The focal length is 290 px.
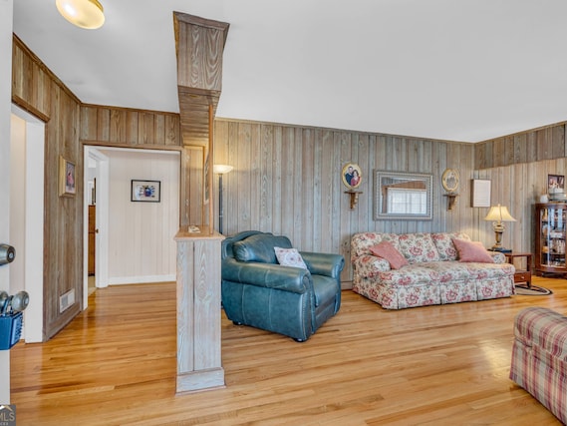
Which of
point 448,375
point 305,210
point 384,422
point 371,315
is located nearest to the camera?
point 384,422

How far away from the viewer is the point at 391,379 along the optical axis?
205 cm

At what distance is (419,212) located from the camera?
4.73 m

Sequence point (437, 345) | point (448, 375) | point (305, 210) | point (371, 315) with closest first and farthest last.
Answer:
point (448, 375) < point (437, 345) < point (371, 315) < point (305, 210)

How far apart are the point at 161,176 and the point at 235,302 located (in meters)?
2.76

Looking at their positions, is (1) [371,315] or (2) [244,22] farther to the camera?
(1) [371,315]

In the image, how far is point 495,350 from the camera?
8.26 ft

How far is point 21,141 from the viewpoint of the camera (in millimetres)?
2438

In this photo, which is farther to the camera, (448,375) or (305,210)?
(305,210)

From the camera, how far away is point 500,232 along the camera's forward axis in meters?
4.97

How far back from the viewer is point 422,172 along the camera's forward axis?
477 cm

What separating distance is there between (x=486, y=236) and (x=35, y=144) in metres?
6.43

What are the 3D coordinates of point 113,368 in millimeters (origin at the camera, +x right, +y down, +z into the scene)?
(-1255, 1142, 2073)

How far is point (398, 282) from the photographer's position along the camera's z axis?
3.48 metres

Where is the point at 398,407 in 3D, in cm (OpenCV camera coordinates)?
(68, 117, 177)

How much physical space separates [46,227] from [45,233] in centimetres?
5

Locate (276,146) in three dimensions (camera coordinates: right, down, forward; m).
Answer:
(-0.11, -0.93, 4.03)

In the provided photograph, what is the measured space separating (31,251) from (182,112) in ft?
5.82

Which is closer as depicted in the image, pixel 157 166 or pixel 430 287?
pixel 430 287

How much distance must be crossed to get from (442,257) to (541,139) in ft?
7.00

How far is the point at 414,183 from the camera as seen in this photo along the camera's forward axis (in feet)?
15.4

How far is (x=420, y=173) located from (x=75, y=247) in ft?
15.9

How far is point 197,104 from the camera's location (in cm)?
209
